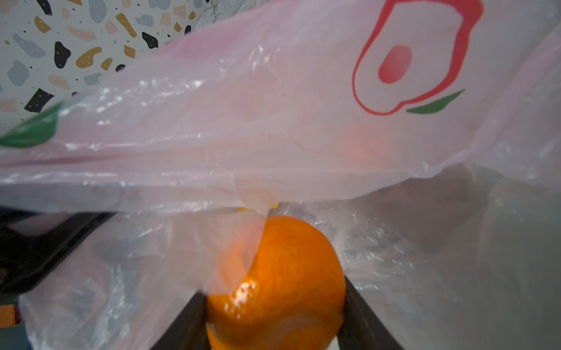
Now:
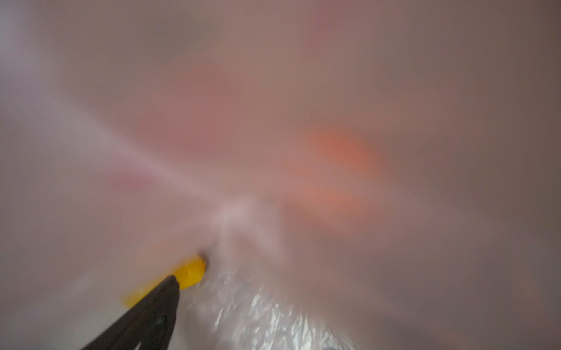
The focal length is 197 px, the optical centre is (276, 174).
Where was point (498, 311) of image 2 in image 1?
[448, 227]
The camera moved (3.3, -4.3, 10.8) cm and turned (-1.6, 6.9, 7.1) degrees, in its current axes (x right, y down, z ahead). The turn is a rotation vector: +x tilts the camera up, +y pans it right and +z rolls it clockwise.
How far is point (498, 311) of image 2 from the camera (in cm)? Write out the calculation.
Match in image 1: (448, 227)
Lens distortion: small, but non-square pixels can throw off triangulation
Estimated depth ≈ 10.0 cm
